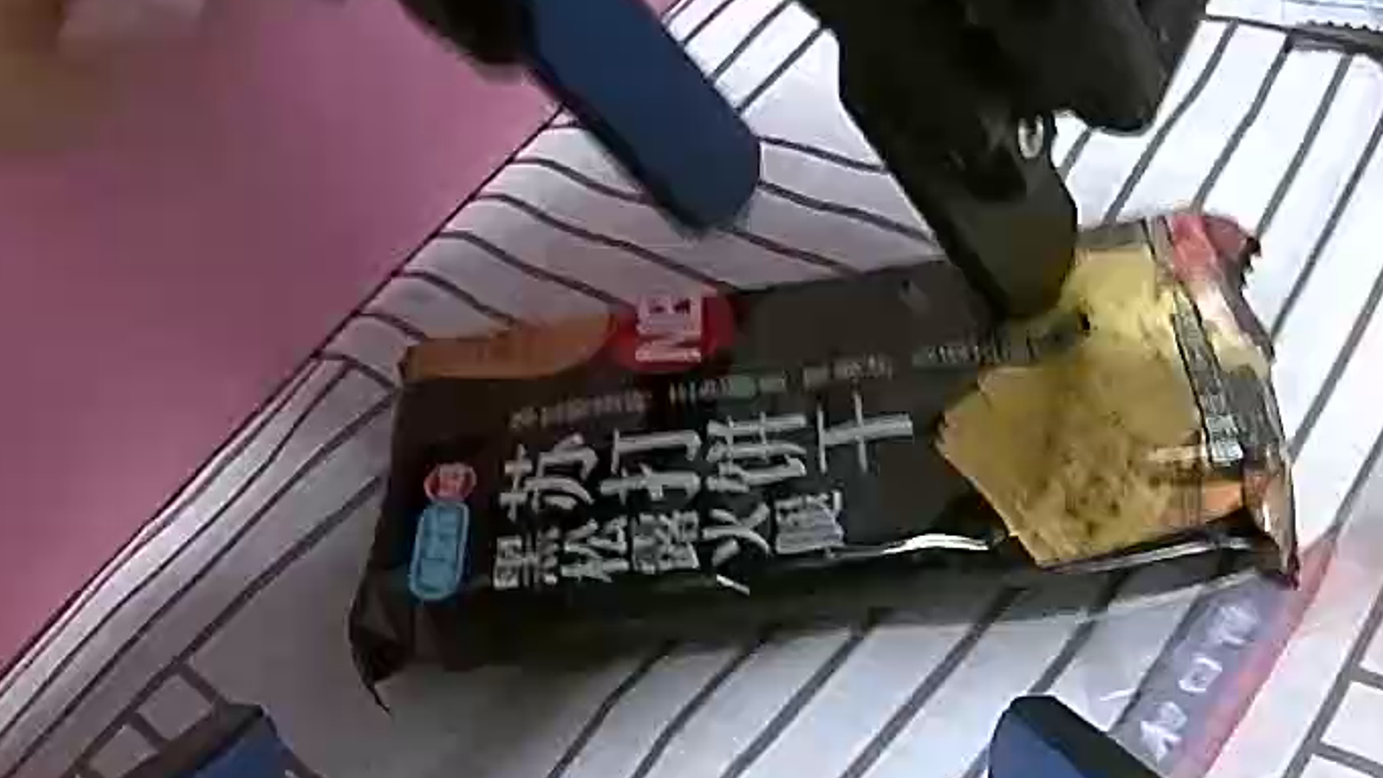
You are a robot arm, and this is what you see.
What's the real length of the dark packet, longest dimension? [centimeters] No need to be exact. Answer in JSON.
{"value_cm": 11}
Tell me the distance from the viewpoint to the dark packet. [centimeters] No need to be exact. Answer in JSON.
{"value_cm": 19}
